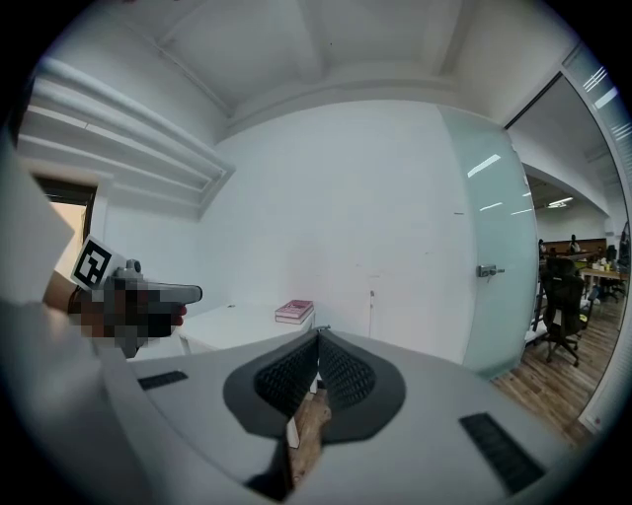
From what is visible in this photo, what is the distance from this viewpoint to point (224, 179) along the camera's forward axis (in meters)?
1.297

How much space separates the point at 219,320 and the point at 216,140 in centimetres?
200.6

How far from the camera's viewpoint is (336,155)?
1.031 m

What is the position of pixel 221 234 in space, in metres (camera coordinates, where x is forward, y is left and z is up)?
(1.297, 0.926, 0.218)

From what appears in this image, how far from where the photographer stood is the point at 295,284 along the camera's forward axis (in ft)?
3.664

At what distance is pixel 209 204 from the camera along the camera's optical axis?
1.344 meters

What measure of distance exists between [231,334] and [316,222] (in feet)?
2.955

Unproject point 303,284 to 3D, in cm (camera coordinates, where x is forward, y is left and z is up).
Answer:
(110.1, 10.1, -20.9)

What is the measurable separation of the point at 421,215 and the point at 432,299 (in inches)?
23.43

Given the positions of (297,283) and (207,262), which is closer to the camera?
(297,283)

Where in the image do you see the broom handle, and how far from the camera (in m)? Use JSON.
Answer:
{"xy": [371, 294], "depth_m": 0.985}

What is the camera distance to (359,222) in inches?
39.38

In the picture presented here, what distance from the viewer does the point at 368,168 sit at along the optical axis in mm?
976

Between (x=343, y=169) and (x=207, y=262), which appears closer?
(x=343, y=169)

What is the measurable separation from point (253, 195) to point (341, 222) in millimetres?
812

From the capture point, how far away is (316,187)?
107.2 centimetres

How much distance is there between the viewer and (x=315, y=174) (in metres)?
1.072

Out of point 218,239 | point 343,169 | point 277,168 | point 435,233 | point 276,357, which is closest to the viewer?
point 276,357
